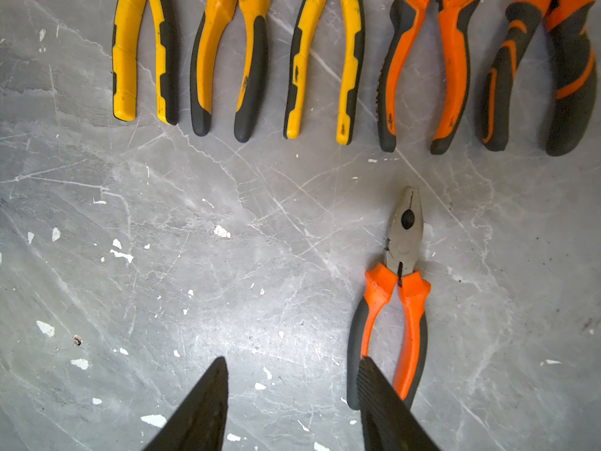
Please find the distance between the yellow-handled pliers @ (348, 88) and the gripper's fingertips. Use a full sentence. Answer: The gap from the gripper tips to the yellow-handled pliers @ (348, 88) is around 167 mm.
With 200 mm more along my pointing direction, would I still be short of the orange-handled pliers @ (398, 271)? Answer: No
Relative to my gripper, is the orange-handled pliers @ (398, 271) on the left or the right? Use a full sentence. Answer: In the photo, the orange-handled pliers @ (398, 271) is found to the right of the gripper.
